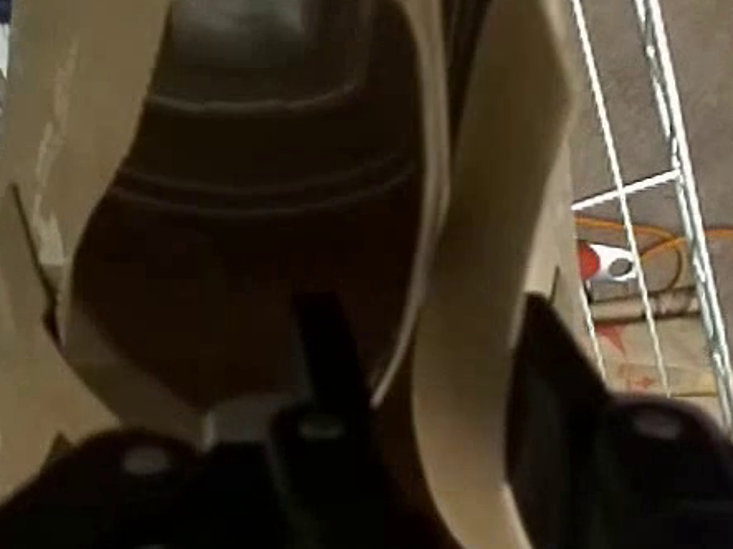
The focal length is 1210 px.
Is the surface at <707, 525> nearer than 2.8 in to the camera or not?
Nope
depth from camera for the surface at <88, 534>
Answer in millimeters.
The surface at <88, 534> sits about 107 mm away.
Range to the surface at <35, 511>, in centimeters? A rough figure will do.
Somewhere near 11 cm.
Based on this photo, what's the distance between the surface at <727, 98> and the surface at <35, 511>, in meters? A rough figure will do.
Best guess: 1.69 m.
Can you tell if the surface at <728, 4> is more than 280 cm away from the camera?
Nope
